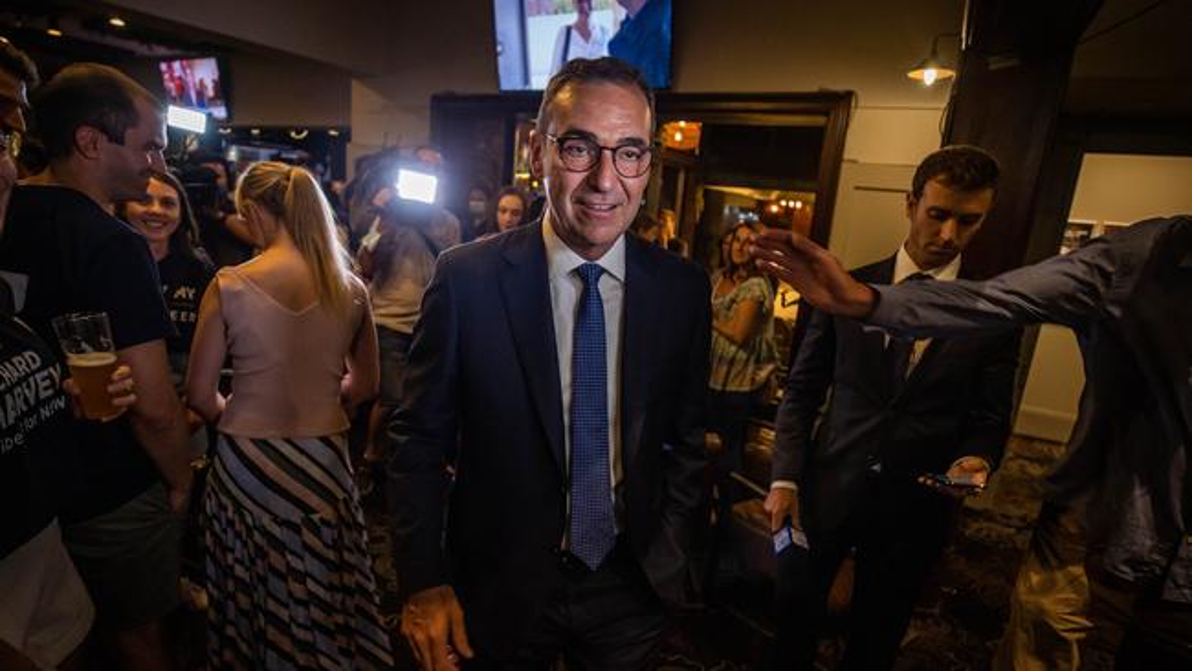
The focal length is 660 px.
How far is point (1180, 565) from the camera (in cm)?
103.9
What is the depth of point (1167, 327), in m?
0.98
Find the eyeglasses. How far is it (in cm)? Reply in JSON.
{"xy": [593, 153], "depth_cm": 89.3}
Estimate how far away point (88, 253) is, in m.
1.04
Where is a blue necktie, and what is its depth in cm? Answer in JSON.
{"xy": [589, 429], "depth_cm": 94.5}
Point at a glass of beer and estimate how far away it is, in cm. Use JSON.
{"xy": [90, 360], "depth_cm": 99.6}
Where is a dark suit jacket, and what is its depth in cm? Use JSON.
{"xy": [525, 429], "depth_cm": 92.3}
